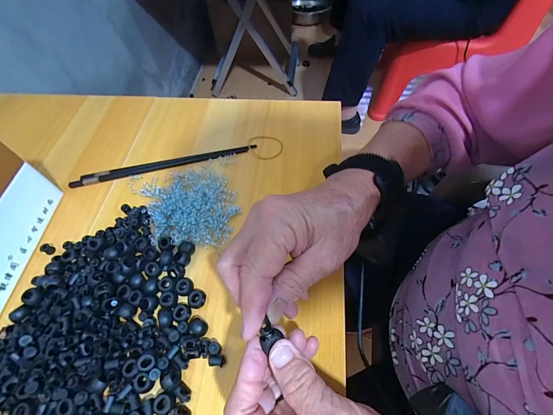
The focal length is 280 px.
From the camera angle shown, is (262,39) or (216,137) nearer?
(216,137)

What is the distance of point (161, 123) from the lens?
17.32 inches

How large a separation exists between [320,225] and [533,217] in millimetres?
162

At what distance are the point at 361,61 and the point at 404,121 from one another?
66.0 cm

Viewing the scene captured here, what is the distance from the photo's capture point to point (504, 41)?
84.0 centimetres

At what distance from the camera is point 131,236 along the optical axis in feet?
1.051

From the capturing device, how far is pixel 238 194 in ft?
1.158

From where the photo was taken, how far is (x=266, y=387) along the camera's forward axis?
8.16 inches

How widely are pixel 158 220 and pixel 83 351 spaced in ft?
0.457

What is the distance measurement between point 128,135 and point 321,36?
4.628ft

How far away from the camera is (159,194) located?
1.150 feet

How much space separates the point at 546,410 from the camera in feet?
0.584

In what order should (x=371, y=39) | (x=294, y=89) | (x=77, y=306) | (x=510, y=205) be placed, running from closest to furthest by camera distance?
(x=510, y=205), (x=77, y=306), (x=371, y=39), (x=294, y=89)

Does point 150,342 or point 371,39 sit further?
point 371,39

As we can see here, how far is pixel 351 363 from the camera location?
40.4cm

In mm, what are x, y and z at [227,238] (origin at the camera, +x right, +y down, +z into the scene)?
(-56, 35, 321)

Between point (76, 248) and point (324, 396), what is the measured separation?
29.7 centimetres

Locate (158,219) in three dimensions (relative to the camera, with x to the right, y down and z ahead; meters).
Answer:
(-0.135, 0.013, 0.325)

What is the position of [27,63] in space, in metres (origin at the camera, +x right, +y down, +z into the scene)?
(-0.485, -0.279, 0.549)

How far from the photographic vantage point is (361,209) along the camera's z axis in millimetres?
212

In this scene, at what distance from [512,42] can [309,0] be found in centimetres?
118.9

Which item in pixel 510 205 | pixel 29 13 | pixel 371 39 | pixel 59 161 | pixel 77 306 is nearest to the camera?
pixel 510 205

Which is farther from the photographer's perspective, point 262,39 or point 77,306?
point 262,39
